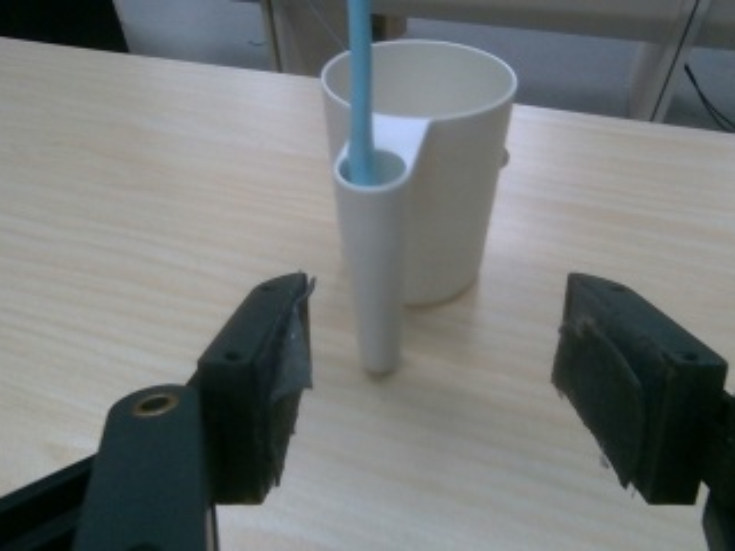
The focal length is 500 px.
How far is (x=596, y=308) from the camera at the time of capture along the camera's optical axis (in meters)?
0.085

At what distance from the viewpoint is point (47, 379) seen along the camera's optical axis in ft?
0.726

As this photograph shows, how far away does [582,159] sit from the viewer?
0.318 meters

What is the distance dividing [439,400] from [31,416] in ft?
0.549

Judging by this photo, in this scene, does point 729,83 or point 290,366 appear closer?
point 290,366

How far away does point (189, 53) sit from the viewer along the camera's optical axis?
2110 millimetres

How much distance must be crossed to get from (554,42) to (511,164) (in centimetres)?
201.5

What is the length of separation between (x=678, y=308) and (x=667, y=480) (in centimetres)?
19.0

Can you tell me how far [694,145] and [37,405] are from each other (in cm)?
39.8

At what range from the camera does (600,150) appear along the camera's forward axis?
32.3 centimetres

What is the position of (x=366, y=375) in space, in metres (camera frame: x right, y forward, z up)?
(0.000, 0.213, -0.043)

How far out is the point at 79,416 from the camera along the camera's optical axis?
20.8 centimetres

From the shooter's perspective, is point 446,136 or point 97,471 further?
point 446,136

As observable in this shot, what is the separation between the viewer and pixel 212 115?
1.250 feet

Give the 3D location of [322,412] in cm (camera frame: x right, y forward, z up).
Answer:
(-1.8, 20.2, -5.5)

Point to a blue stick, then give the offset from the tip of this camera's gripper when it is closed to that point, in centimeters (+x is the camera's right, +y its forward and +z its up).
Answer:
[359,79], offset (-1.6, 1.5, 5.6)

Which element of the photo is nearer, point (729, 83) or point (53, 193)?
point (53, 193)

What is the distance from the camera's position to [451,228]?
20.3 centimetres

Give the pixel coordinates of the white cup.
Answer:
(428,161)
